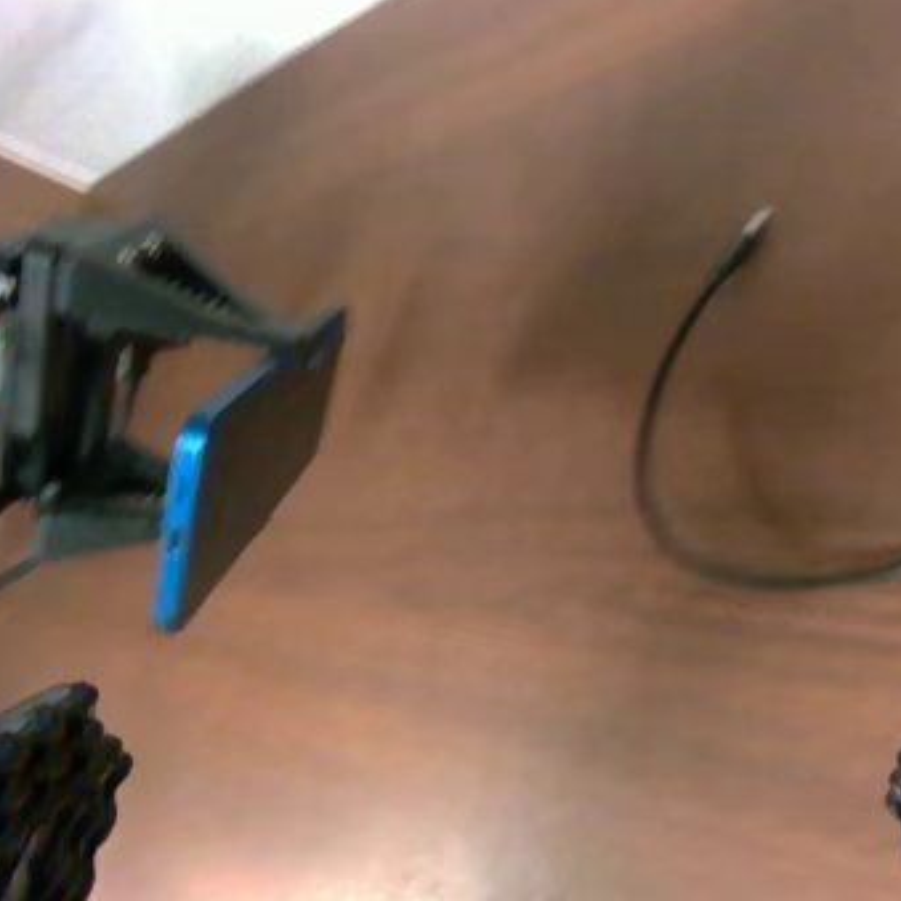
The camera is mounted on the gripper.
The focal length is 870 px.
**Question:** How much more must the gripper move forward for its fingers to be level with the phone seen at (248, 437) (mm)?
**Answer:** about 189 mm

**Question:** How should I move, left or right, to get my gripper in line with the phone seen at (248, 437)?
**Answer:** left

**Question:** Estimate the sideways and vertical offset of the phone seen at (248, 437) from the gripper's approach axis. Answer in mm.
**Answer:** 93 mm left; 54 mm down

